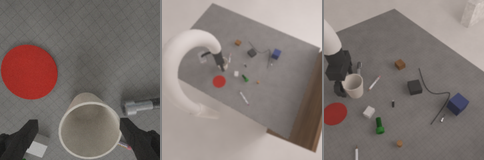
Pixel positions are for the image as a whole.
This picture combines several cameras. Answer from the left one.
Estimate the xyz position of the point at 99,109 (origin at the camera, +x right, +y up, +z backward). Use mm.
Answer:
(38, -56, -227)

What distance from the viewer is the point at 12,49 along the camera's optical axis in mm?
204

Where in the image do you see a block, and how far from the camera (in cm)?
(38, 145), 22.1 cm

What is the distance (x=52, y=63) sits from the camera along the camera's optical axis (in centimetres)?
21.0

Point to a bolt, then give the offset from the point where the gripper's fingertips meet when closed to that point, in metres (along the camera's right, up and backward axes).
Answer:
[146,105], offset (0.119, 0.010, -0.061)

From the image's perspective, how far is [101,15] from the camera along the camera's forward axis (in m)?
0.200

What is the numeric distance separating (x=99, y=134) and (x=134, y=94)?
10.3 cm

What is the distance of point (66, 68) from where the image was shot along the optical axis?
0.216m

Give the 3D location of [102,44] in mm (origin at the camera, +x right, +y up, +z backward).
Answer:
(39, 62, -209)

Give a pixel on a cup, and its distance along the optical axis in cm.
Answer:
(89, 127), 21.2 cm

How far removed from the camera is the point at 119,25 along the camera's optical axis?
0.204 meters

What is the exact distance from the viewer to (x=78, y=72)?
0.715 feet

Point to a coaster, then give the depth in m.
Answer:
(29, 72), 0.212 m

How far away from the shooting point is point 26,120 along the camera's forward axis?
0.768 feet

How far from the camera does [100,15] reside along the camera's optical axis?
0.200 meters

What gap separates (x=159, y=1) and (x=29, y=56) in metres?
0.241

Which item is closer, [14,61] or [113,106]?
[14,61]

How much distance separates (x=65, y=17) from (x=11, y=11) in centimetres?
8.8

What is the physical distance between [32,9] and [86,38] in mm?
101
